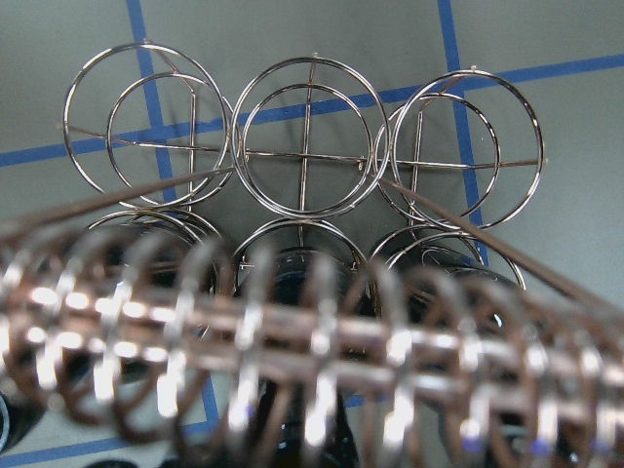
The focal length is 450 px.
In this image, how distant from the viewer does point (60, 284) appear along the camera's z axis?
0.085 metres

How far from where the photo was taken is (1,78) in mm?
337

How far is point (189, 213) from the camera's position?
1.108 feet

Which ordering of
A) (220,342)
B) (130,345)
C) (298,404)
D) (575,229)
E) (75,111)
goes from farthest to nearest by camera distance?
(575,229), (75,111), (298,404), (220,342), (130,345)

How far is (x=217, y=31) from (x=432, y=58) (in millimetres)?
165

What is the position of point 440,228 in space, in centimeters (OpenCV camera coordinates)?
(9.5, -0.2, 35.1)

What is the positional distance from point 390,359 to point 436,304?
81mm

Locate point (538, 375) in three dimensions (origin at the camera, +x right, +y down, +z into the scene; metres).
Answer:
(0.038, 0.025, 0.078)

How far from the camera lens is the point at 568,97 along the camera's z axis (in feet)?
1.166

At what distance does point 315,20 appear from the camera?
0.343m

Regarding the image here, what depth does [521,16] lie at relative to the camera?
349 millimetres

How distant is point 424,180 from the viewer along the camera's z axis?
0.357 meters

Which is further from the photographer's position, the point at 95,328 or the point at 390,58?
the point at 390,58

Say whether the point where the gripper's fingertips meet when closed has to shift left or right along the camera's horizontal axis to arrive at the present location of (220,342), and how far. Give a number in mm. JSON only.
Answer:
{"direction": "left", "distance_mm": 34}

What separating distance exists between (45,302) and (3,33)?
351mm

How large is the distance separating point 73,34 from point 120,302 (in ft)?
1.099

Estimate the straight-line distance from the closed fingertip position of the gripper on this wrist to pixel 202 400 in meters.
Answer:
0.240

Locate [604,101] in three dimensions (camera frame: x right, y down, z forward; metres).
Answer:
(0.228, -0.103, 0.357)

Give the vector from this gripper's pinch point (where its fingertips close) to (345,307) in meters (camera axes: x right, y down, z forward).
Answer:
(0.001, -0.028, 0.026)

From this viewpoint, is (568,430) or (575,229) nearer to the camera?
(568,430)

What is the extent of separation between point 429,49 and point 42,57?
0.294 m

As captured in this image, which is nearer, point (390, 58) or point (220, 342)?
point (220, 342)

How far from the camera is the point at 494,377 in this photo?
0.258 feet

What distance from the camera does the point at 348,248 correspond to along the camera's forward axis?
1.177ft

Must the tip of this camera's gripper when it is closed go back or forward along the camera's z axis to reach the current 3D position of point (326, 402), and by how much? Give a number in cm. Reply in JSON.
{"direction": "back", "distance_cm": 5.3}

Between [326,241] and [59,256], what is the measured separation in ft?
0.752

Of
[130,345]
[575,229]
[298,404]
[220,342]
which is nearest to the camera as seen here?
[130,345]
